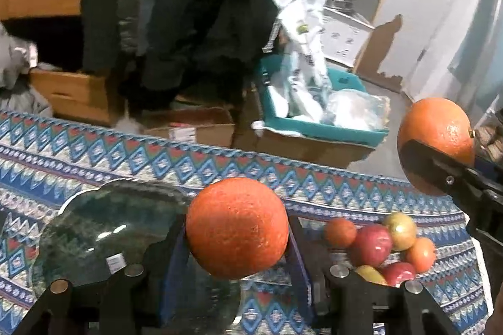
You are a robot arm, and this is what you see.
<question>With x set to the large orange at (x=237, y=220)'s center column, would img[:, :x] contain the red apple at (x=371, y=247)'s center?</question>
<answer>No.</answer>
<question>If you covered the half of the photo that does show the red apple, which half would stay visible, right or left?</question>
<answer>Left.</answer>
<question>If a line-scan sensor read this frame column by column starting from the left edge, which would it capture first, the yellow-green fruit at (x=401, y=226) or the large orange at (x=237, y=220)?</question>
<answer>The large orange.</answer>
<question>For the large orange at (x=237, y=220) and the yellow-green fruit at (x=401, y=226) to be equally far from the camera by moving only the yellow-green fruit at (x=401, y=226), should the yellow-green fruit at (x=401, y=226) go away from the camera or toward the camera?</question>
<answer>Toward the camera.</answer>
